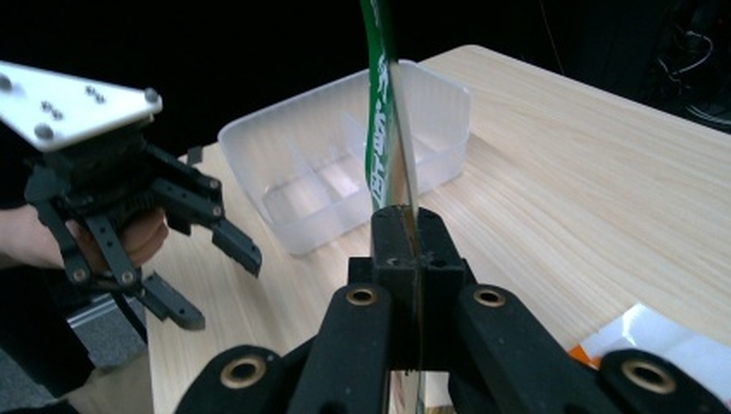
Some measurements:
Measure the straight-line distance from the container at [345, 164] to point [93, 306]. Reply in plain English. The actual distance between the container at [345, 164] and point [93, 306] is close to 1.217 m.
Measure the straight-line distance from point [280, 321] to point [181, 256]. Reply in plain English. The actual distance between point [280, 321] and point [181, 256] is close to 0.152 m.
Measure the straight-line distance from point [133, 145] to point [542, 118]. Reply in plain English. The actual distance between point [133, 145] and point [542, 118] is close to 0.449 m.
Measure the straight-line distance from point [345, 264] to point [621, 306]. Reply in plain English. The actual distance between point [345, 264] and point [621, 306] is close to 0.224 m.
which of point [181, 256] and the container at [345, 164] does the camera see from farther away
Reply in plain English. Comparing how far point [181, 256] and the container at [345, 164] are from the camera, the farther is the container at [345, 164].
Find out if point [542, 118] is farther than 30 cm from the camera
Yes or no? Yes.
